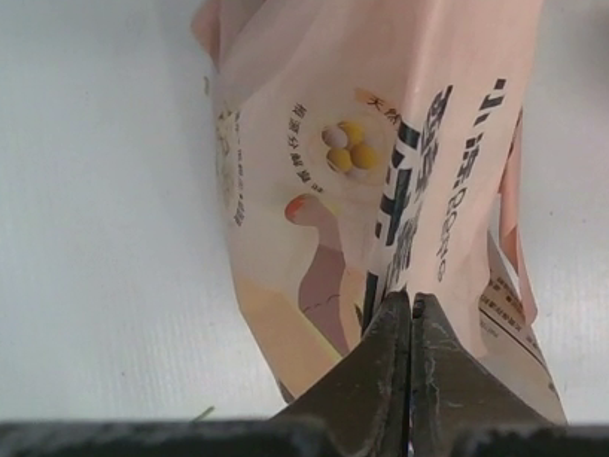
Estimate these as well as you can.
i need the depth for the spot at pixel (x=453, y=392)
approx. 8.6 centimeters
Not the pixel distance, the real one: how far is the spot at pixel (x=203, y=225) from the spot at pixel (x=453, y=392)?
approx. 23.2 centimeters
Could you estimate how far the spot at pixel (x=107, y=231) is from the camera?
approx. 30.9 centimeters
